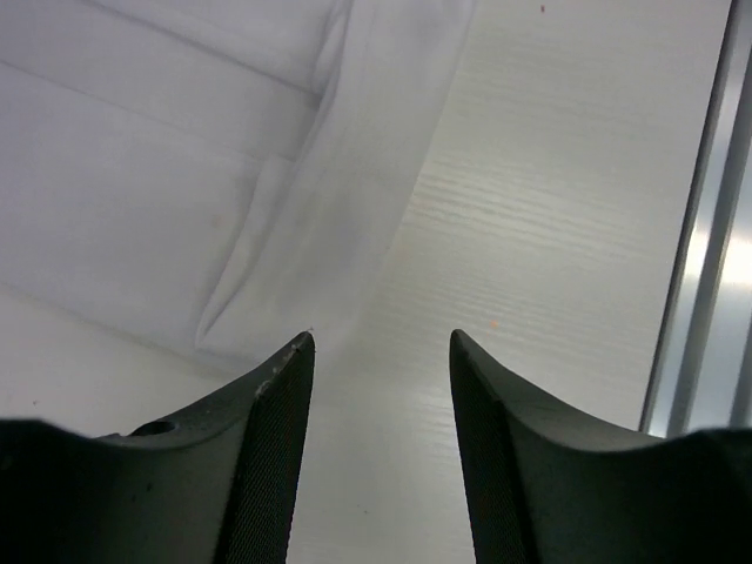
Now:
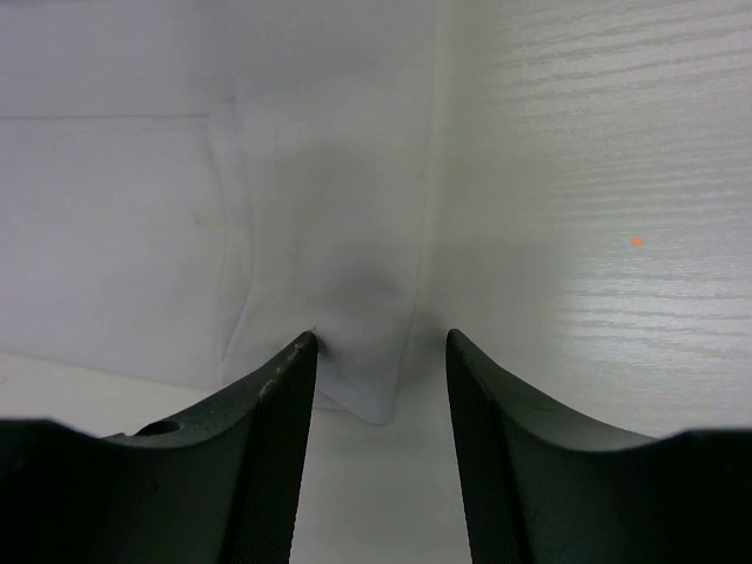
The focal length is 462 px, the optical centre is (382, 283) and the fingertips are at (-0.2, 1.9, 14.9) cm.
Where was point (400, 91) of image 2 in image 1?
[392, 195]
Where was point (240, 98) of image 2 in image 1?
[300, 163]
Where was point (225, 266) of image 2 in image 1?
[226, 265]
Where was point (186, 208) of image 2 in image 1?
[211, 212]
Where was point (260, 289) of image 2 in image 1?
[249, 291]
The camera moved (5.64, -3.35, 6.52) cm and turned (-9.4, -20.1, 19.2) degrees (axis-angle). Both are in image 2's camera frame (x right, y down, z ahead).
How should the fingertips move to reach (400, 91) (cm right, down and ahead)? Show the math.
Same point in image 1: (392, 195)
Lens distortion: small
Without the rotation = (392, 195) rotated by (9.4, 20.1, -19.2) degrees = (516, 78)
Parallax in x = 516 - 400 = 116 px
Pixels from centre = 516 - 382 = 134 px
Depth = (focal length * move right - pixels from centre * move ahead) / parallax = (462 * 5.64 - 134 * 6.52) / 116 = (2605.68 - 873.68) / 116 = 1732 / 116 = 14.9 cm
Right of the camera = (x - centre x) * depth / focal length = (400 - 382) * 14.9 / 462 = 0.6 cm
Down from the camera = (y - centre y) * depth / focal length = (91 - 283) * 14.9 / 462 = -6.2 cm
From the fingertips = (right, down, depth) - fingertips = (0.6, -6.2, 14.9) - (-0.2, 1.9, 14.9) = (0.8, -8.1, 0.0) cm
Is that point where the fingertips would close? no
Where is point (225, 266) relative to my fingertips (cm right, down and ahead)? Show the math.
Same point in image 1: (226, 265)
Lens distortion: small
Without the rotation = (226, 265) rotated by (9.4, 20.1, -19.2) degrees = (380, 216)
Parallax in x = 380 - 225 = 155 px
Pixels from centre = 380 - 382 = -2 px
Depth = (focal length * move right - pixels from centre * move ahead) / parallax = (462 * 5.64 - (-2) * 6.52) / 155 = (2605.68 - (-13.04)) / 155 = 2618.72 / 155 = 16.9 cm
Right of the camera = (x - centre x) * depth / focal length = (225 - 382) * 16.9 / 462 = -5.7 cm
Down from the camera = (y - centre y) * depth / focal length = (266 - 283) * 16.9 / 462 = -0.6 cm
From the fingertips = (right, down, depth) - fingertips = (-5.7, -0.6, 16.9) - (-0.2, 1.9, 14.9) = (-5.5, -2.5, 2.0) cm
Is that point where the fingertips would close? no
